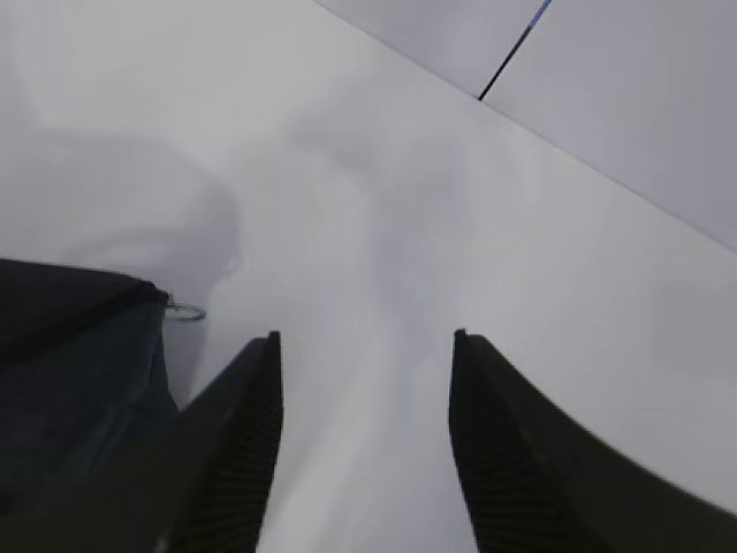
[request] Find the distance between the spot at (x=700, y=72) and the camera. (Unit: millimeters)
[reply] Approximately 369 millimeters
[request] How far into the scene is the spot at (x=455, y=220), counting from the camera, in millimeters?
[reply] Approximately 440 millimeters
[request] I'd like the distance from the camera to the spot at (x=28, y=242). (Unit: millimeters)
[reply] Approximately 367 millimeters
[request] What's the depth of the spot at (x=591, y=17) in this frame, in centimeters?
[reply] Approximately 37.1 centimeters
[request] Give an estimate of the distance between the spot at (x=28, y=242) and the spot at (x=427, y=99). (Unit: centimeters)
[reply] Approximately 31.3 centimeters
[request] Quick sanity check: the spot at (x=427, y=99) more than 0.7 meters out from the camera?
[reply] No
